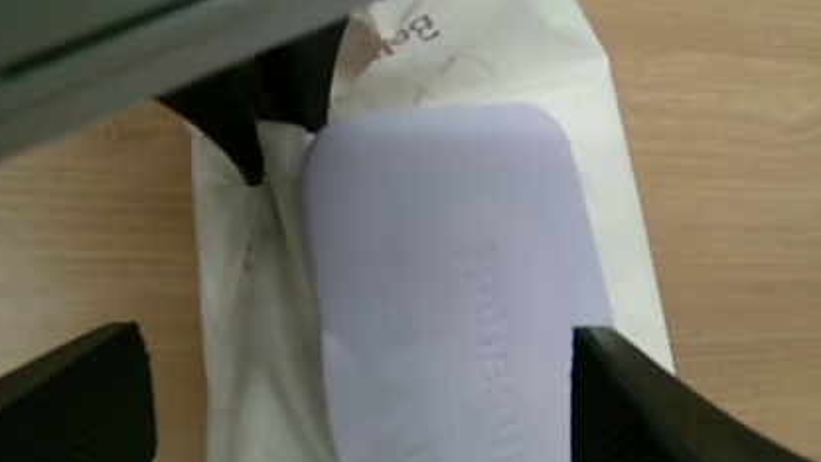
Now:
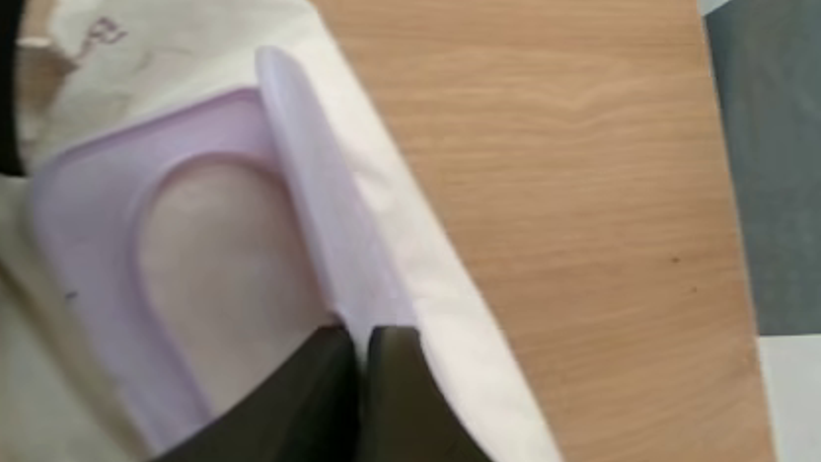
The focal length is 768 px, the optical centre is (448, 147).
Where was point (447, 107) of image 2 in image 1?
[661, 111]
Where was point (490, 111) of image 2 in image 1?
[704, 117]
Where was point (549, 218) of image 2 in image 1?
[755, 229]
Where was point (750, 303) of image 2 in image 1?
out of view
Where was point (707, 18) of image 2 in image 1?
out of view
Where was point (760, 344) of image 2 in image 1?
out of view
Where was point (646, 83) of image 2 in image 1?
out of view
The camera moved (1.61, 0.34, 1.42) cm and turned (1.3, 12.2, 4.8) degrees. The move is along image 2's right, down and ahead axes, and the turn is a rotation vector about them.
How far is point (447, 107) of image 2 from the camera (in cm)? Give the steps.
Match in image 1: (661, 111)
Lens distortion: small
Corrected for the turn = (661, 111) rotated by (-1.3, -12.2, -4.8) degrees = (489, 119)
Shift in x = 489 - 447 = 42 px
Pixels from centre = 489 - 448 = 41 px
Depth = (focal length * move right - pixels from centre * move ahead) / shift = (768 * 1.61 - 41 * 1.42) / 42 = (1236.48 - 58.22) / 42 = 1178.26 / 42 = 28.1 cm
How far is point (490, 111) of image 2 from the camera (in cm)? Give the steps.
Match in image 1: (704, 117)
Lens distortion: small
Corrected for the turn = (704, 117) rotated by (-1.3, -12.2, -4.8) degrees = (529, 122)
Shift in x = 529 - 490 = 39 px
Pixels from centre = 529 - 448 = 81 px
Depth = (focal length * move right - pixels from centre * move ahead) / shift = (768 * 1.61 - 81 * 1.42) / 39 = (1236.48 - 115.02) / 39 = 1121.46 / 39 = 28.8 cm
